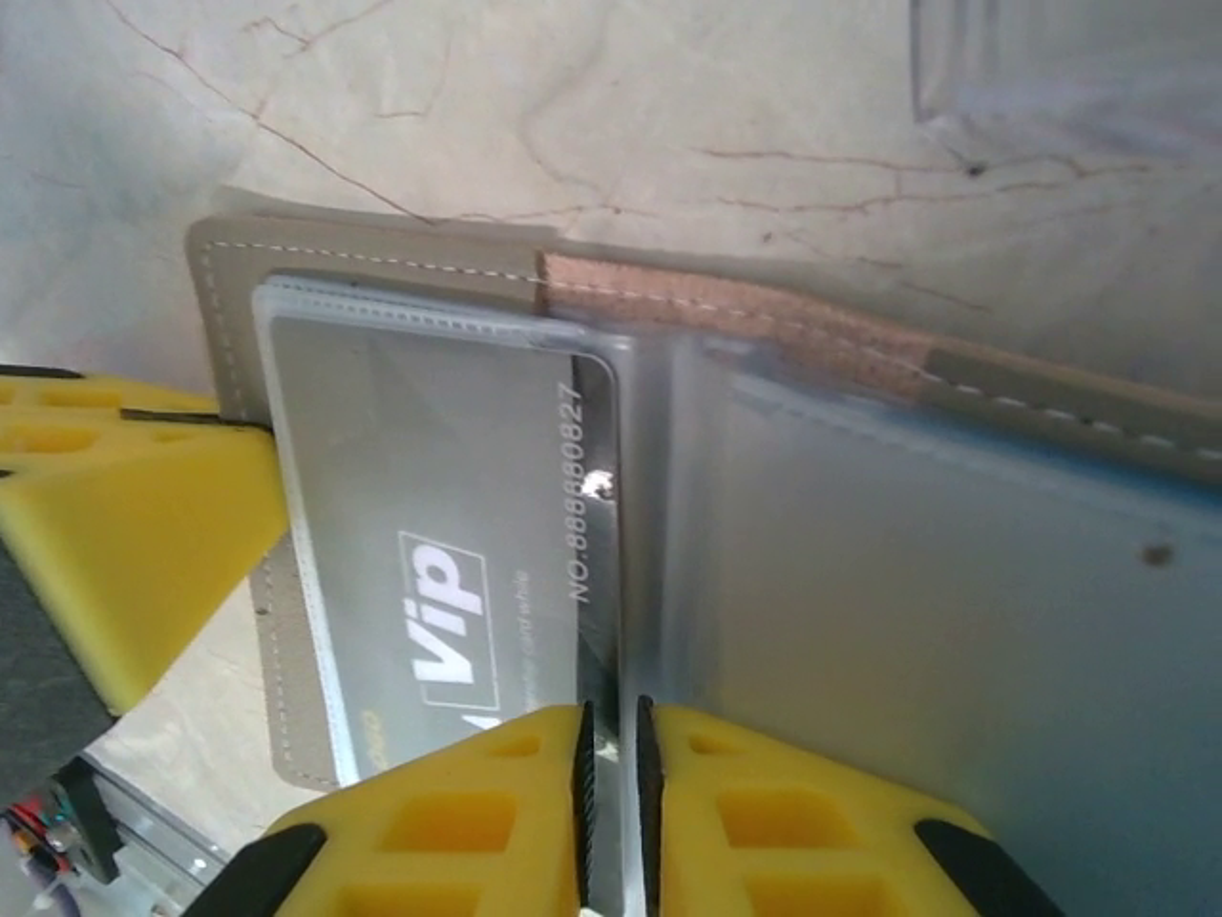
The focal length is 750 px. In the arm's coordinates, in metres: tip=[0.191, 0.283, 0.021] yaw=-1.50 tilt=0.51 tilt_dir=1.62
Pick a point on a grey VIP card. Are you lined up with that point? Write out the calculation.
Grey VIP card: pixel (451, 556)
Going straight down, the gripper lands at: (633, 716)
Gap right in the image ≈ -0.028 m
Gap up in the image ≈ 0.016 m
Image right, in the arm's axes = (cos(yaw), sin(yaw)) = (cos(-1.50), sin(-1.50)) = (0.071, -0.997)
Image up, in the arm's axes = (-sin(yaw), cos(yaw)) = (0.997, 0.071)
Move = gap right * image right + gap up * image up = -0.028 * (0.071, -0.997) + 0.016 * (0.997, 0.071) = (0.014, 0.029) m
Goal = tip + move = (0.191, 0.283) + (0.014, 0.029) = (0.205, 0.312) m
Length of the move = sqrt(0.014^2 + 0.029^2) = 0.032 m
Lined up (within 0.02 m)? 0.032 >= 0.02, so no
